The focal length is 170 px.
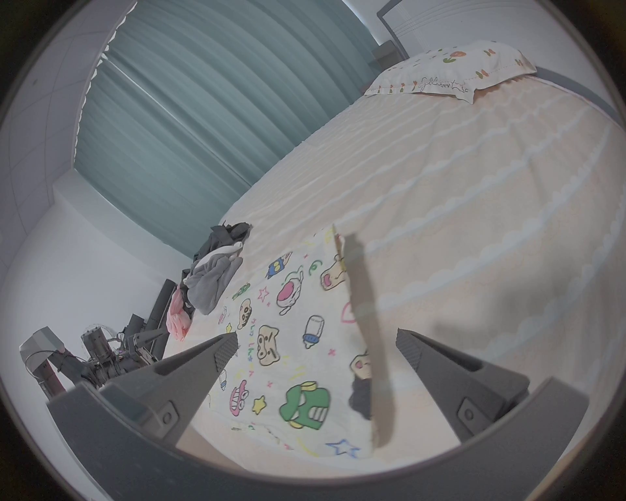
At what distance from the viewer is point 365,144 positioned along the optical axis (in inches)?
15.60

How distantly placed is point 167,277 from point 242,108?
2.274 m

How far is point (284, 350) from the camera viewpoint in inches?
6.81

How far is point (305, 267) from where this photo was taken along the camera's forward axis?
21.2cm

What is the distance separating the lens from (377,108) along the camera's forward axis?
0.516 m

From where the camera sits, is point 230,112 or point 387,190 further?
point 230,112

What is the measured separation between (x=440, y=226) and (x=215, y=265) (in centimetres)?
58.1

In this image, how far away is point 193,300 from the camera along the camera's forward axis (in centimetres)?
44.4

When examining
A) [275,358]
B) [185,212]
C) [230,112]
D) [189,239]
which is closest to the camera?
[275,358]

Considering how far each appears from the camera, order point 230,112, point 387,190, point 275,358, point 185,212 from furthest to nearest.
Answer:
point 185,212 → point 230,112 → point 387,190 → point 275,358

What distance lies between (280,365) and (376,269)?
15.6 centimetres

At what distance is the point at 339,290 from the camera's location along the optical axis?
0.540ft

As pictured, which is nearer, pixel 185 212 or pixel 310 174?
pixel 310 174

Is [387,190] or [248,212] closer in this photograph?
[387,190]

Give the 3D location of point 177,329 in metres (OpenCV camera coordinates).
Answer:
(-0.513, 0.299, 0.500)

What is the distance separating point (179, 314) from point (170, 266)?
6.868ft

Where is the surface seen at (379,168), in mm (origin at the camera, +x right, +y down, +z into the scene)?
(130, -160, 294)

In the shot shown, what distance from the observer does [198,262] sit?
53.3 cm

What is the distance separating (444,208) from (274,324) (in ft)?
0.831

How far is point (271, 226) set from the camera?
0.479 m

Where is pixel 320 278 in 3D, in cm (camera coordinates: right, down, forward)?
(0.9, 3.0, 18.8)

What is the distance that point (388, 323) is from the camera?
15.0cm

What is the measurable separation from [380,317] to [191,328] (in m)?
0.674
